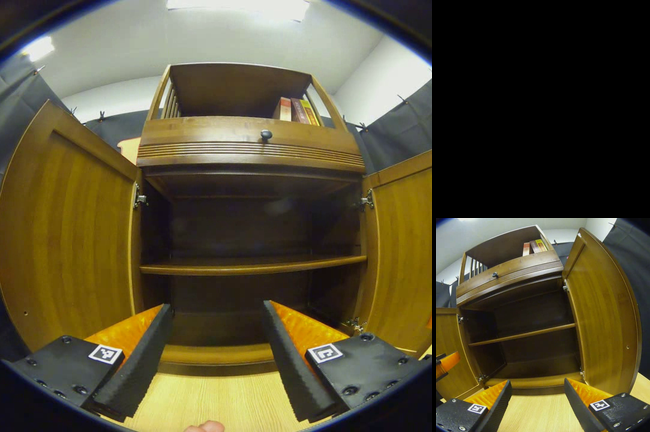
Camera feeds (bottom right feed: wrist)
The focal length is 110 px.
Checking: how far is the spot at x=562, y=279 from my camera right now in m?
0.432 m
What distance separates the spot at x=539, y=371 from the camera in m?
0.609 m
What's the spatial distance between the spot at x=590, y=262 and the spot at x=539, y=371 in m?
0.649 m
How far away from the viewer does the spot at x=491, y=374 sit in m?
0.608 m
does the camera sit more than 0.2 m from the spot at x=609, y=294
(Y/N)
N
